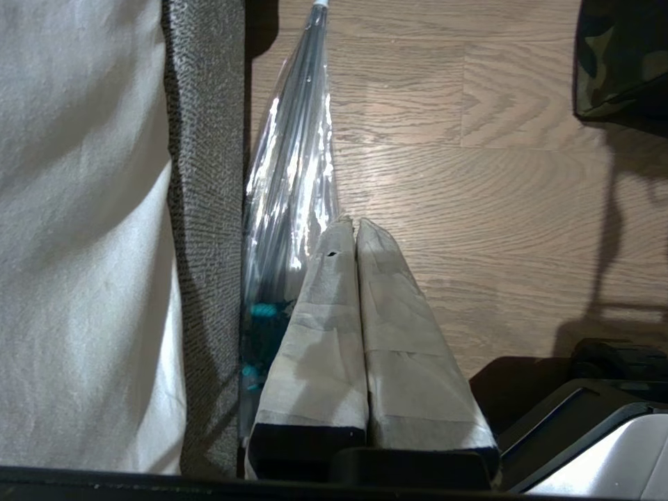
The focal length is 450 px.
Query: How distant is the point at x=390, y=123 from the point at x=354, y=90? [centimetres]
Result: 6.0 cm or so.
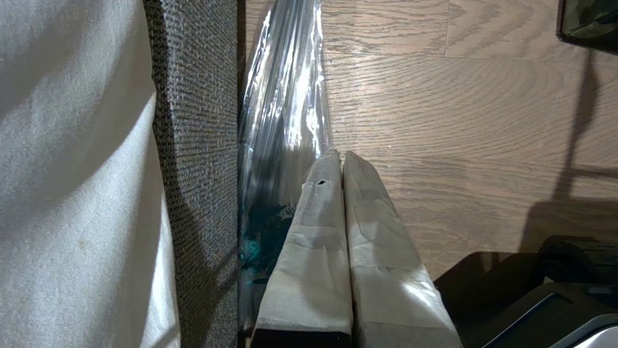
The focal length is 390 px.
Query: How distant is the point at x=65, y=194 from the point at x=374, y=73? [centimetres]
Result: 44.7 cm or so.
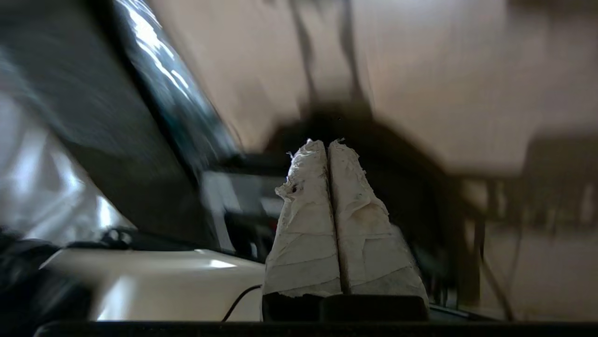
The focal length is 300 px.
Query: How distant is the point at x=256, y=144 from the point at x=375, y=48? [centimetres]
Result: 41.2 cm or so.
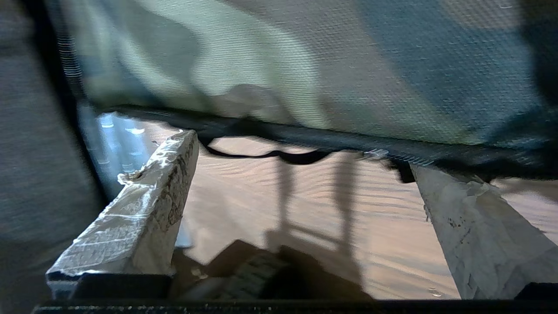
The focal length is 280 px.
Query: How distant is the point at x=267, y=216 from the point at x=42, y=145? [centimetres]
Result: 44.6 cm or so.
